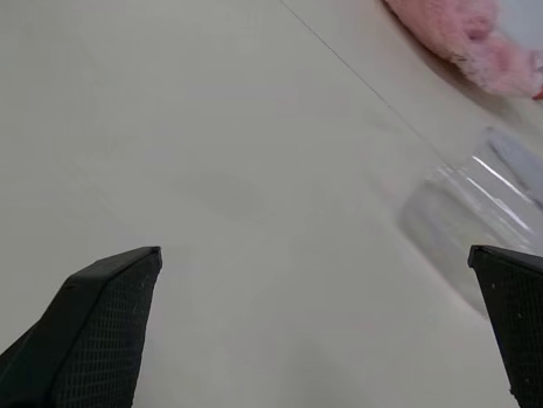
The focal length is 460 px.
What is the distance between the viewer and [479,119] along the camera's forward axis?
0.40 meters

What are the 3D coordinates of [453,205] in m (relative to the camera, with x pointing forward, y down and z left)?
(0.284, 0.001, -0.114)

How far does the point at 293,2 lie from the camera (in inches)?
13.62

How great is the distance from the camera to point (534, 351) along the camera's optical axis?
7.6 centimetres

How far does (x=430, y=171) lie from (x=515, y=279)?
222mm

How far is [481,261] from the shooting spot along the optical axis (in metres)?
0.10

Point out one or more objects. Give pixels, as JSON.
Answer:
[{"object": "glass", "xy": [498, 218]}]

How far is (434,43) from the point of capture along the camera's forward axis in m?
0.39

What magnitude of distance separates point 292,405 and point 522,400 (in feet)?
0.27

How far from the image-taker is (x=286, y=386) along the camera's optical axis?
15.1 centimetres

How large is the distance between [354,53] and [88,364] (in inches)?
12.83

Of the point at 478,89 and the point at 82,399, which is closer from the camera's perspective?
the point at 82,399

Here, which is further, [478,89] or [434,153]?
[478,89]

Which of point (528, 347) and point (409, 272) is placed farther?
point (409, 272)

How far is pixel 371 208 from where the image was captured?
0.24 m

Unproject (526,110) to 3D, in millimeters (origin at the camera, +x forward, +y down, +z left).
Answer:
(484, -99, -270)

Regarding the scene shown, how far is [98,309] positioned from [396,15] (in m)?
0.45

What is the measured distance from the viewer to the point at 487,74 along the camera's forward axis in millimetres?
385
